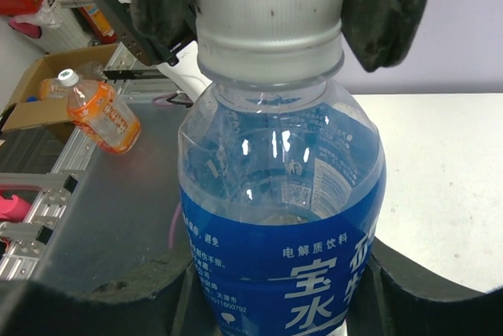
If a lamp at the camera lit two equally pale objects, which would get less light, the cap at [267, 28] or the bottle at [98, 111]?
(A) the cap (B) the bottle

B

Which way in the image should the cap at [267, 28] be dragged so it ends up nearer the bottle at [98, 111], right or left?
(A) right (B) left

B

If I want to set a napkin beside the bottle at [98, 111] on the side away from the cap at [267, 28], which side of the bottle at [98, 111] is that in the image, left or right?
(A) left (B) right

A

